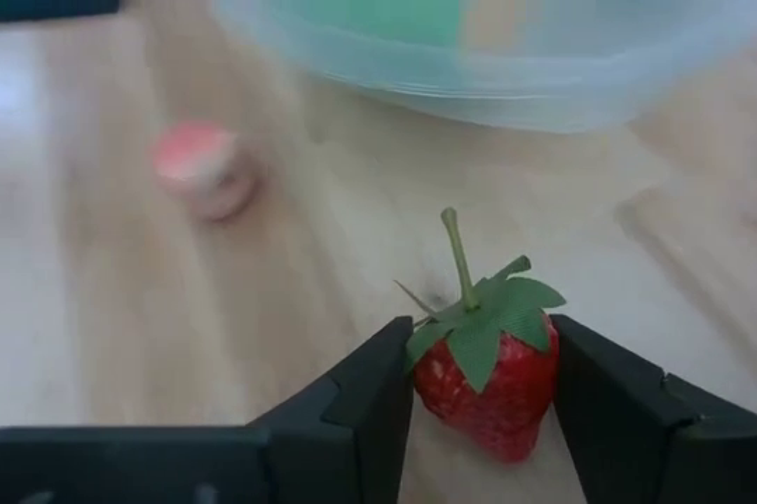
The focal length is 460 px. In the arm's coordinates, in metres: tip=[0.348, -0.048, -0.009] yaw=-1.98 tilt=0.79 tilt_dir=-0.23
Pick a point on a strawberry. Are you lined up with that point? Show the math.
Strawberry: at (487, 367)
Where the gripper would land, going straight down: (480, 331)
Offset right in the image: about 0.002 m
Offset up in the image: about -0.011 m
Image right, in the arm's axes = (cos(yaw), sin(yaw)) = (cos(-1.98), sin(-1.98)) = (-0.398, -0.917)
Image up, in the arm's axes = (-sin(yaw), cos(yaw)) = (0.917, -0.398)
Move = offset right * image right + offset up * image up = 0.002 * (-0.398, -0.917) + (-0.011) * (0.917, -0.398) = (-0.011, 0.003) m
Target = tip + move = (0.348, -0.048) + (-0.011, 0.003) = (0.337, -0.045) m
Length of the move = sqrt((-0.011)^2 + 0.003^2) = 0.011 m
Lined up (within 0.02 m)? 0.011 < 0.02, so yes
